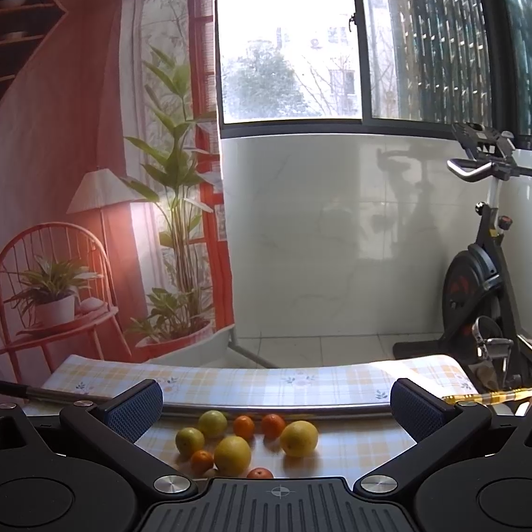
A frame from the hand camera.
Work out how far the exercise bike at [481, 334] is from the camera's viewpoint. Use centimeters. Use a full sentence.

From where the picture was taken, the exercise bike at [481, 334] is about 86.8 cm away.

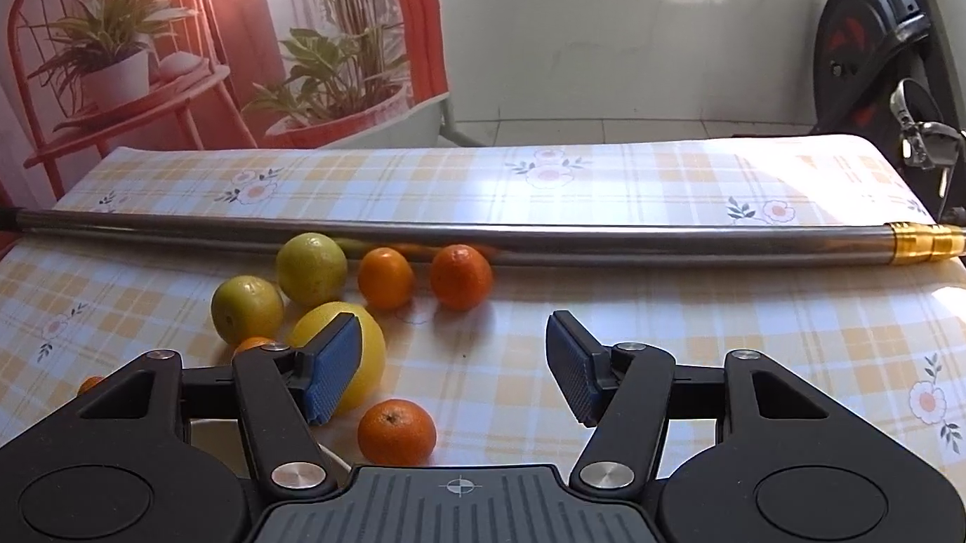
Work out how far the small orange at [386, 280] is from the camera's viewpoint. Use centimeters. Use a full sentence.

From where the picture was taken, the small orange at [386, 280] is about 32.1 cm away.

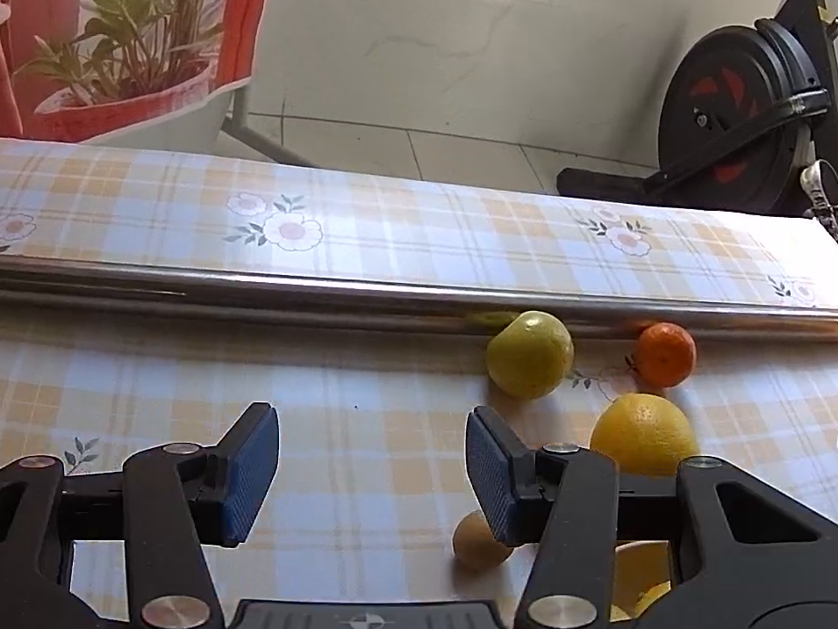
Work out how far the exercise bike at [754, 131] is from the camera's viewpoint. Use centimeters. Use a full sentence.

From where the picture was taken, the exercise bike at [754, 131] is about 112.1 cm away.

